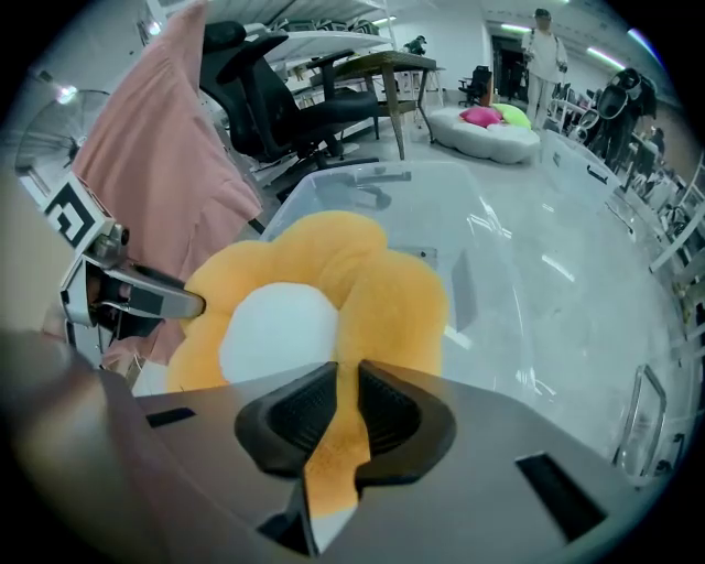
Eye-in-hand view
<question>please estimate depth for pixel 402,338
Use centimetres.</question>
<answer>10.5 cm or so.</answer>
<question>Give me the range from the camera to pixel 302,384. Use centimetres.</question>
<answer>I'd say 7.1 cm.</answer>
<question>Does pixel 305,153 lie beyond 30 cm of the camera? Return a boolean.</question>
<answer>True</answer>
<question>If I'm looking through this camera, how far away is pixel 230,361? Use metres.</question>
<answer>Roughly 0.117 m.</answer>
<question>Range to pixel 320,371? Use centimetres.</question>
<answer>8.9 cm from the camera.</answer>
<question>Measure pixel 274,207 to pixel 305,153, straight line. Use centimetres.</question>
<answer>My estimate is 39.7 cm.</answer>
